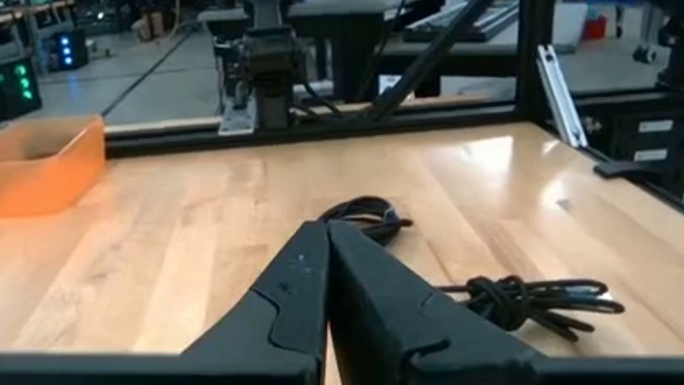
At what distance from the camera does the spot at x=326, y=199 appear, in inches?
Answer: 22.4 in from the camera.
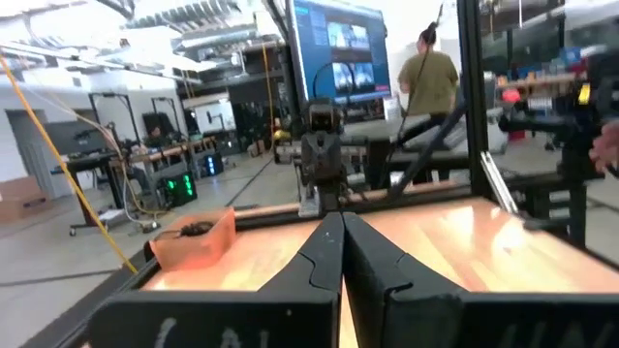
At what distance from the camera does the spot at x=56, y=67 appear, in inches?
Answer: 182.4 in from the camera.
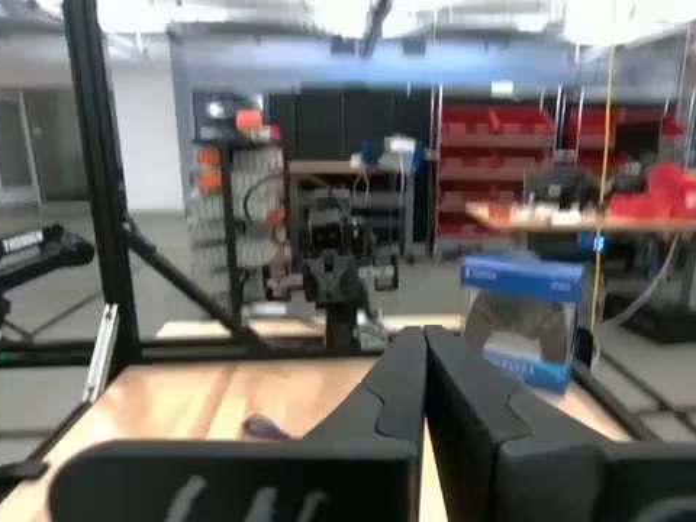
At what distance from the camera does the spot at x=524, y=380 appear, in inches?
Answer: 26.6 in from the camera.
